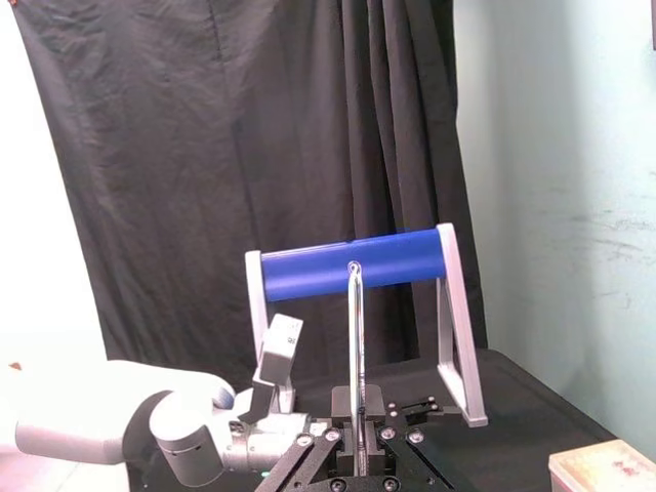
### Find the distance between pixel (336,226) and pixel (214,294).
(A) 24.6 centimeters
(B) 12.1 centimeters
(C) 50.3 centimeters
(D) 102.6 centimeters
C

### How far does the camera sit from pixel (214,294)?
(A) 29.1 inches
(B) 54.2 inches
B

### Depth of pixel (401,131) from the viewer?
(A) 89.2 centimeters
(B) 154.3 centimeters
A

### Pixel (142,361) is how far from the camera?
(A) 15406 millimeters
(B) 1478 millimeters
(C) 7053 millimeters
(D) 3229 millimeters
B

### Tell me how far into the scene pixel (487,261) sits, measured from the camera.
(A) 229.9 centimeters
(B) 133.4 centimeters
B

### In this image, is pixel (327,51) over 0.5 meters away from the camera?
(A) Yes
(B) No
A

